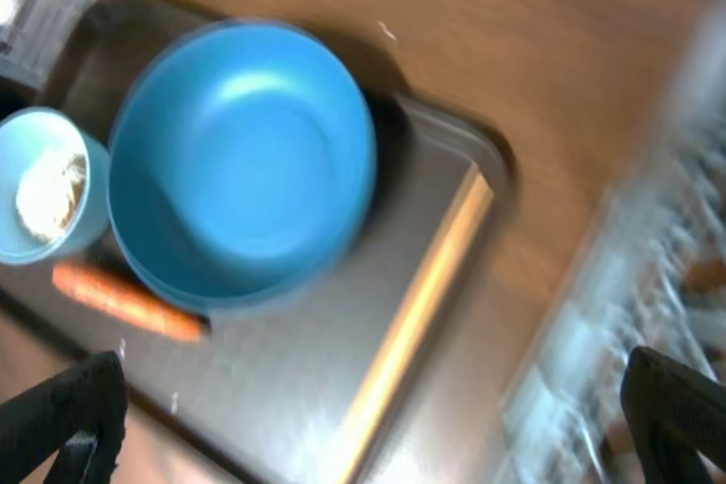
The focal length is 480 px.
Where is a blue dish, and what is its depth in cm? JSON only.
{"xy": [241, 173], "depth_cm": 37.3}
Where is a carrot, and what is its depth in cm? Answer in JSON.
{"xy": [86, 284], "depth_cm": 36.8}
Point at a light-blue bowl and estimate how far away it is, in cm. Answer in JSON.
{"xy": [37, 130], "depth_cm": 38.5}
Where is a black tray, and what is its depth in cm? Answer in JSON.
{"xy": [284, 387], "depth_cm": 34.6}
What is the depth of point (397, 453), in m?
0.323
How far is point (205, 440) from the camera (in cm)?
35.4
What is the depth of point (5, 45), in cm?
37.5
